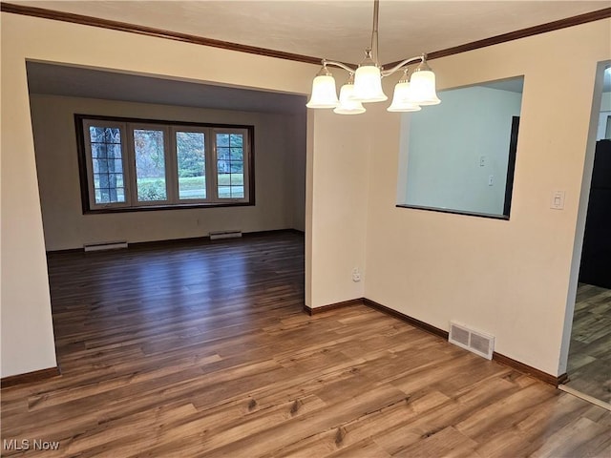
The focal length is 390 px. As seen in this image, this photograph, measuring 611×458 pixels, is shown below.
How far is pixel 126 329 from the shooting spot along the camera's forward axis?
3387mm

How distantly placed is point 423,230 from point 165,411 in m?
2.39

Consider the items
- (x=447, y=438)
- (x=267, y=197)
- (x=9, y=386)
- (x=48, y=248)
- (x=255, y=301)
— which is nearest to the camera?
(x=447, y=438)

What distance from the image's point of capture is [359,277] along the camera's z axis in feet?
13.2

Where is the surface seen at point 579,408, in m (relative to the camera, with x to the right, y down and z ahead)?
(1.65, 1.08, 2.32)

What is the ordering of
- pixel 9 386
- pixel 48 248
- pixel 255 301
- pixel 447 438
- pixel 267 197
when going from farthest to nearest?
pixel 267 197, pixel 48 248, pixel 255 301, pixel 9 386, pixel 447 438

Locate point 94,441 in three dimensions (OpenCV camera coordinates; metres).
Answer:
(-1.10, 1.11, 2.03)

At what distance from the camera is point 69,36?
239 cm

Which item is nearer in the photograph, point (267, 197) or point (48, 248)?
point (48, 248)

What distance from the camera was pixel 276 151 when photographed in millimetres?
7875

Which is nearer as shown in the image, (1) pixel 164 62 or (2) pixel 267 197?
(1) pixel 164 62

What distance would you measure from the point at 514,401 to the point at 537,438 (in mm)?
332

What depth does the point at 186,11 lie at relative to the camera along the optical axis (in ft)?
7.45

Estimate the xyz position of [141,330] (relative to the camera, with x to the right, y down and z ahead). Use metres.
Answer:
(-1.43, 0.89, 3.37)

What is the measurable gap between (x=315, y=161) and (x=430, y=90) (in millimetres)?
1859

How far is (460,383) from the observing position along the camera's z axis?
8.54ft

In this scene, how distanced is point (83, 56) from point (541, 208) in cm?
311

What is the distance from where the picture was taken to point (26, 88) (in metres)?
2.29

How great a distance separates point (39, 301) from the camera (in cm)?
252

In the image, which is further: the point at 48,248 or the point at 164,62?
the point at 48,248

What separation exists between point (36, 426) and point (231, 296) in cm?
225

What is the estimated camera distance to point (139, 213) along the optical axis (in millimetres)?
6672

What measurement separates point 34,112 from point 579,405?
7.07 m
